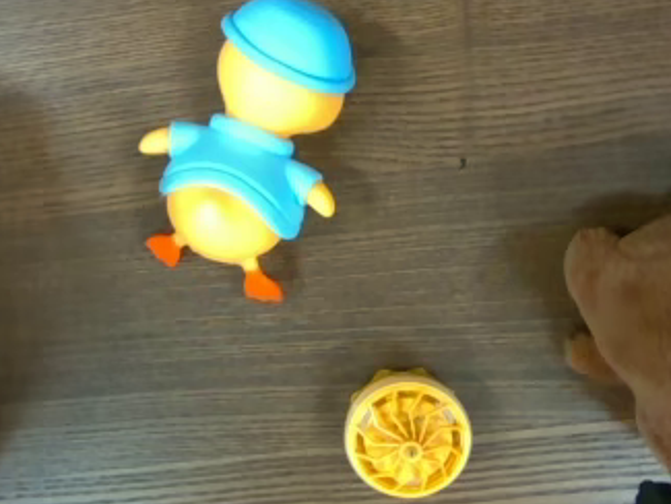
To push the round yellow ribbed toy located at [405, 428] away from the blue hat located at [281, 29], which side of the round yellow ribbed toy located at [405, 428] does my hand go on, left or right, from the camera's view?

Left.

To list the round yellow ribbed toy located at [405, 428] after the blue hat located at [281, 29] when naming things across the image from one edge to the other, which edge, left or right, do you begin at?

Left.

